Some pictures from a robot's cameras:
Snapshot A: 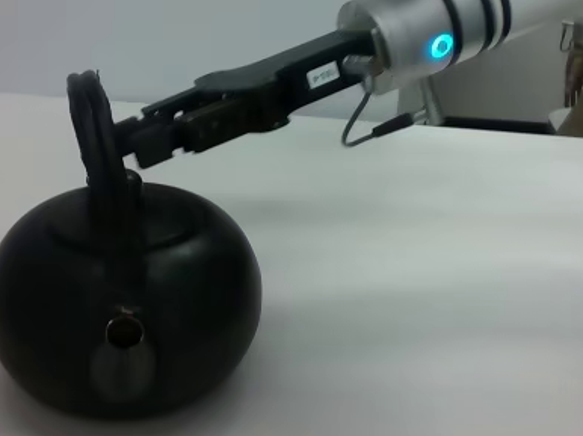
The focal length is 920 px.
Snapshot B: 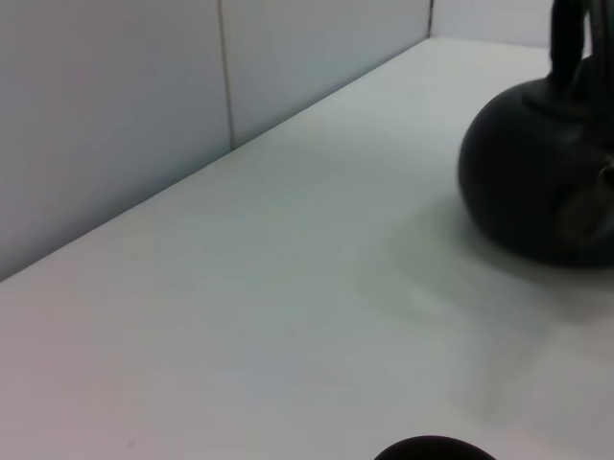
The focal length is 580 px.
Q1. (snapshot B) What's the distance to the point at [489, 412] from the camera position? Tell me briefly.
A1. That's 10.0in.

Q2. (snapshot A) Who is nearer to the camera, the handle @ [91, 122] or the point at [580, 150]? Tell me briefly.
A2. The handle @ [91, 122] sits closer.

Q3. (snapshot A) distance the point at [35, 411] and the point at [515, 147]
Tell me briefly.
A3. roughly 18.8in

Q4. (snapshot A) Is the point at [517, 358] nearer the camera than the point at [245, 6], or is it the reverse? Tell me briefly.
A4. I'd say the point at [517, 358].

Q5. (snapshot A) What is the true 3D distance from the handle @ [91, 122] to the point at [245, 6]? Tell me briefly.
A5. Around 17.2in, point to point.

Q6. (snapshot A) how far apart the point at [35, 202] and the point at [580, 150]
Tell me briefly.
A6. Around 17.2in.

